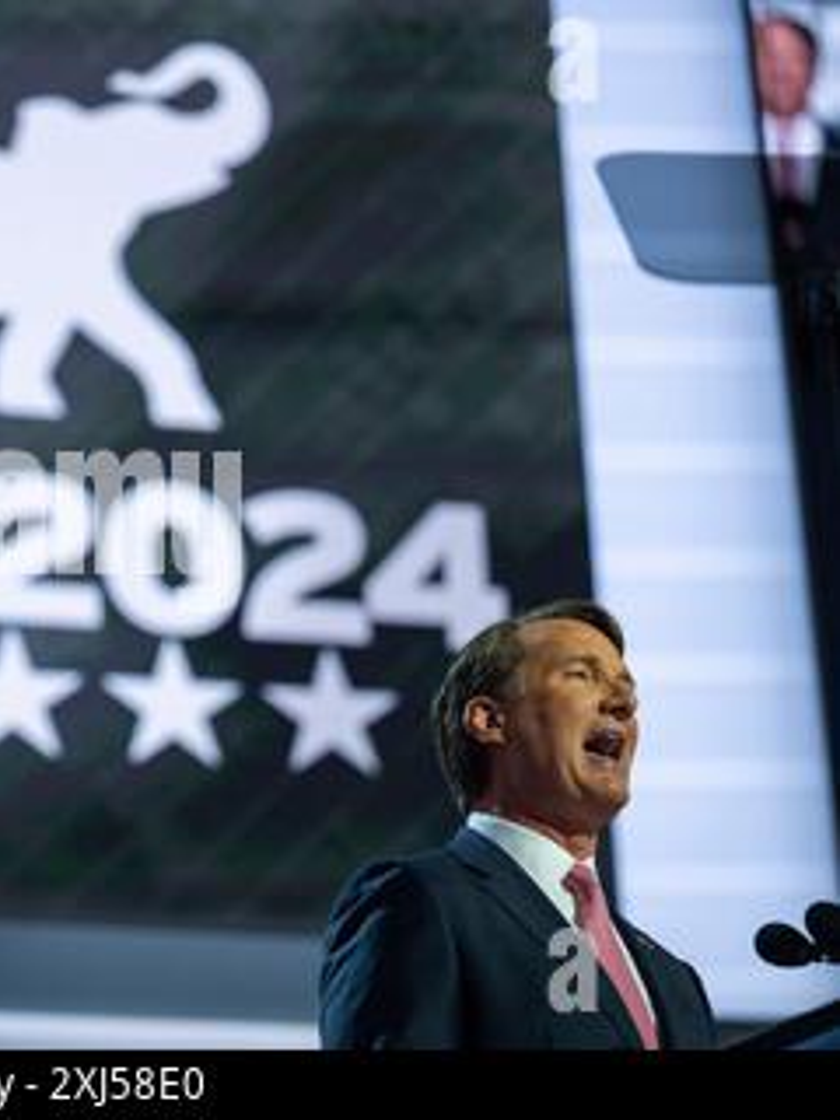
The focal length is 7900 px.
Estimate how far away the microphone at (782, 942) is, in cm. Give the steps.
Edge pixels: (753, 946), (815, 946)
Real size across the view ≈ 4.8 cm
Size in the image = 815 - 753 = 62 px
Depth = focal length * real size / size in the image = 7900 * 4.8 / 62 = 611.6 cm
